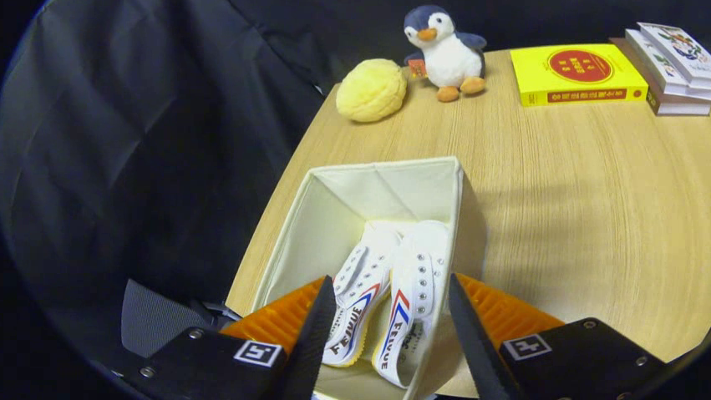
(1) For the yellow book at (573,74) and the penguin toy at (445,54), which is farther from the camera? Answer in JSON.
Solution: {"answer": "penguin toy"}
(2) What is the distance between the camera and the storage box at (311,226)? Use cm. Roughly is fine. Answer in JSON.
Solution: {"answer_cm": 32}
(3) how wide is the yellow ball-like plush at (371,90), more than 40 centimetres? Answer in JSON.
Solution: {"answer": false}
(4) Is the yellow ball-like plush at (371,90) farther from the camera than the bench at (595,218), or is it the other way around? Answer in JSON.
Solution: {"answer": "yellow ball-like plush"}
